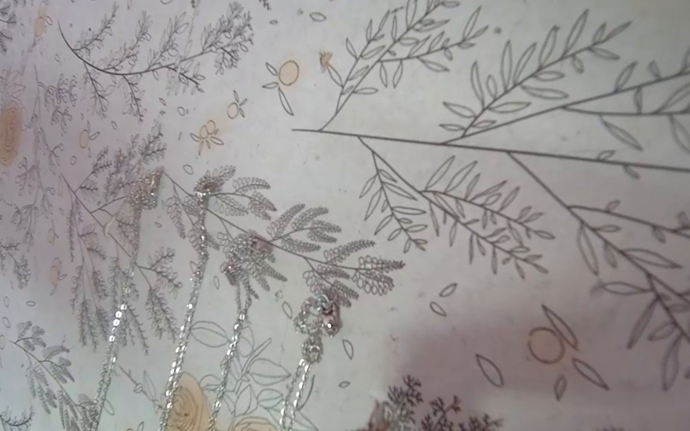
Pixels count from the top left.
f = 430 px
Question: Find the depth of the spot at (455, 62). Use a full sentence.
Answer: The spot at (455, 62) lies at roughly 4.5 inches from the camera.

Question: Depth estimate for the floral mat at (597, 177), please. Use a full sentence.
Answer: The floral mat at (597, 177) has a depth from the camera of 3.7 inches.

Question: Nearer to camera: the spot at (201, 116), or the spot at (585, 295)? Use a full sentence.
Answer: Weighing the spot at (201, 116) against the spot at (585, 295) for camera distance, the nearer is the spot at (585, 295).

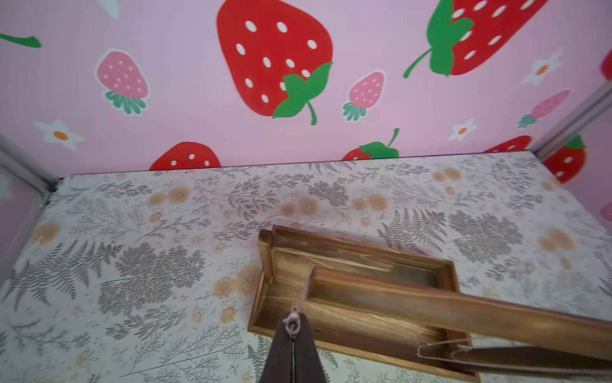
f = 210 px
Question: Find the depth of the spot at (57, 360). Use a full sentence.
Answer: The spot at (57, 360) lies at roughly 11.3 inches from the camera.

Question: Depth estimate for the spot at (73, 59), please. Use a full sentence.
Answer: The spot at (73, 59) has a depth from the camera of 11.9 inches.

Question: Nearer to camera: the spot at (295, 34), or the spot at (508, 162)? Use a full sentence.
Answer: Weighing the spot at (295, 34) against the spot at (508, 162) for camera distance, the nearer is the spot at (295, 34).

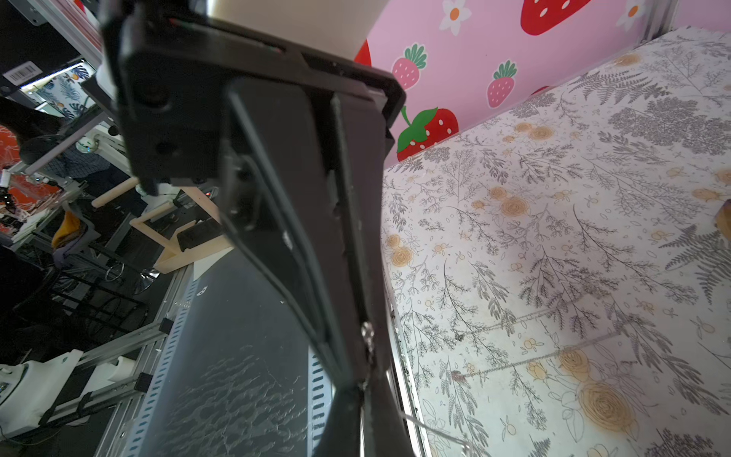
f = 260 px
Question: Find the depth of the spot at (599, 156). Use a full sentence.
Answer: The spot at (599, 156) lies at roughly 16.5 inches from the camera.

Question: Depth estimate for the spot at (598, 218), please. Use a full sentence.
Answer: The spot at (598, 218) has a depth from the camera of 14.3 inches.

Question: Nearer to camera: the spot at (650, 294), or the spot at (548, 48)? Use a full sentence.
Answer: Weighing the spot at (650, 294) against the spot at (548, 48) for camera distance, the nearer is the spot at (650, 294).

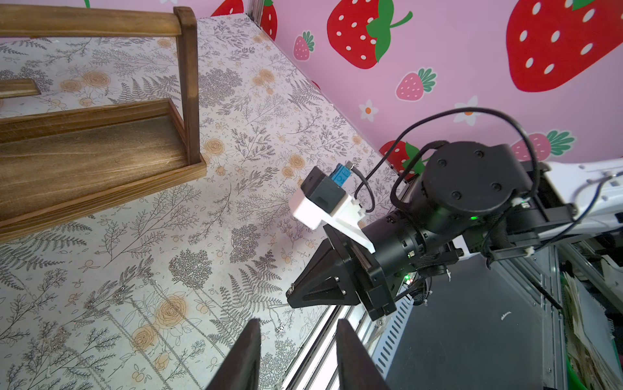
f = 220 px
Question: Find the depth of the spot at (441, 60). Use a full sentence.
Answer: The spot at (441, 60) lies at roughly 19.7 inches from the camera.

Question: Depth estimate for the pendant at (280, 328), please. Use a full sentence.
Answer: The pendant at (280, 328) has a depth from the camera of 14.1 inches.

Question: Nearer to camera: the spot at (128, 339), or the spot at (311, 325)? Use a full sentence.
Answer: Weighing the spot at (128, 339) against the spot at (311, 325) for camera distance, the nearer is the spot at (128, 339).

